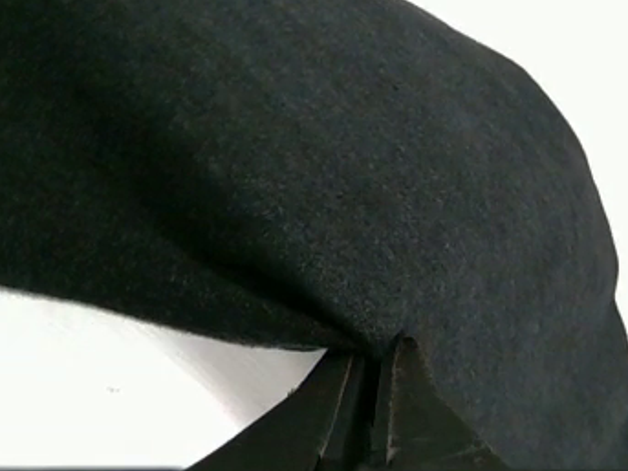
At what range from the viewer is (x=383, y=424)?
0.095 metres

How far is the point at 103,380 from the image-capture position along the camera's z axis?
14.00 inches

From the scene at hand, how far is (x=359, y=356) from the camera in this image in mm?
129

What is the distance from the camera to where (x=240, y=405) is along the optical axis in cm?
36.4

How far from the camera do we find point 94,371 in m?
0.354

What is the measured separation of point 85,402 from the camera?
0.359 metres

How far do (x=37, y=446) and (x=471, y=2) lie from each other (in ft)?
0.961

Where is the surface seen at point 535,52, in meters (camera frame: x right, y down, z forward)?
(0.098, -0.081, 0.312)

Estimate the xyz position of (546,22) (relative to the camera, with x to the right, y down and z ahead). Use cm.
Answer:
(10.2, -9.3, 30.8)

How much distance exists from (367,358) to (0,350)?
0.268 meters

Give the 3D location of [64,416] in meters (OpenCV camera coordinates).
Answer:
(-0.120, 0.088, 0.361)

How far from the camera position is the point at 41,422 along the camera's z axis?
36.2 centimetres

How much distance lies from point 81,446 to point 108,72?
0.252 meters

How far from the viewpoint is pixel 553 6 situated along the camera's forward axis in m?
0.305

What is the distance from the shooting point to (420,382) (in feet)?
0.366

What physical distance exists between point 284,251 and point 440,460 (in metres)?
0.094
